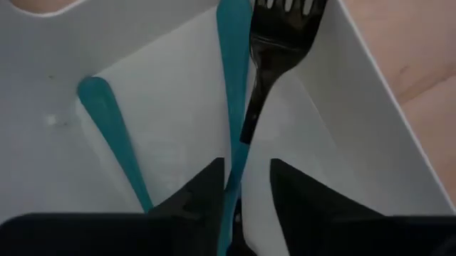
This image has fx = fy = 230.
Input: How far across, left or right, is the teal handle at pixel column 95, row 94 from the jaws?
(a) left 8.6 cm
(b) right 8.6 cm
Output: (a)
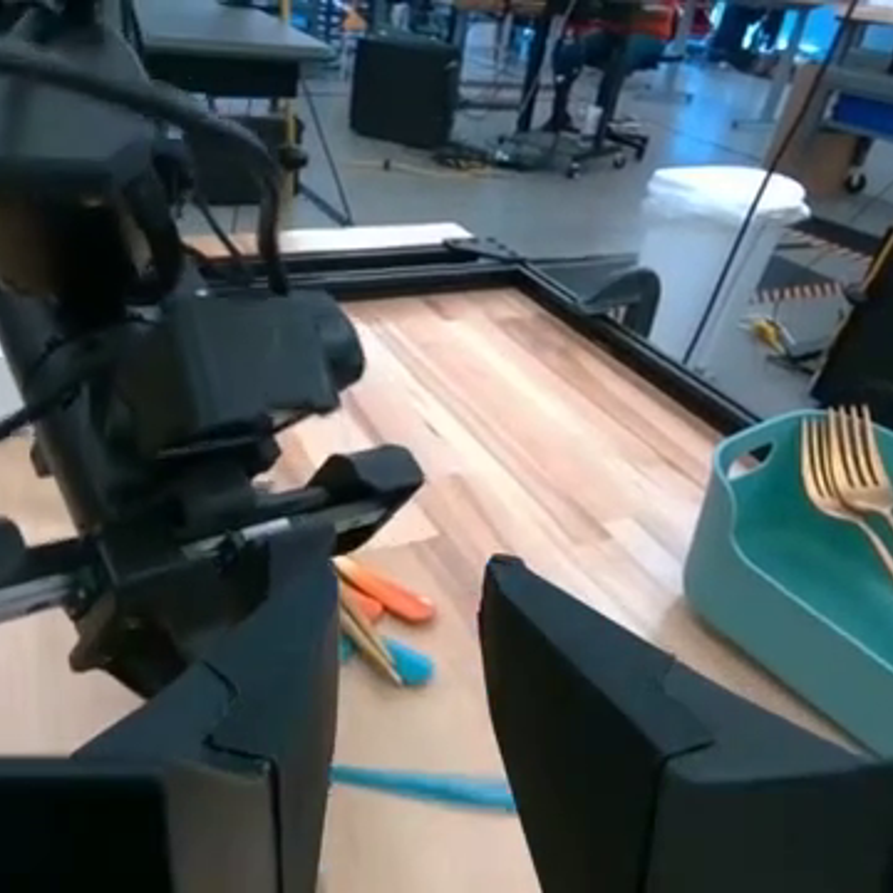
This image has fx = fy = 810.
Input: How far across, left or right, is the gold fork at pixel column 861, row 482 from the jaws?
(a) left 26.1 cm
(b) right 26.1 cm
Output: (b)
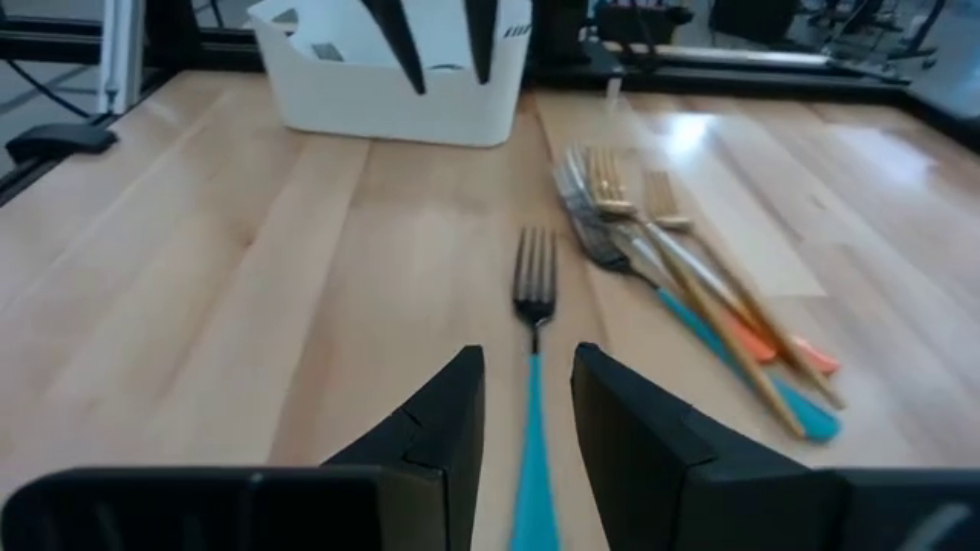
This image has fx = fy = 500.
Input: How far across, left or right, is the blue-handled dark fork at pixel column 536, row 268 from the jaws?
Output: right 1.6 cm
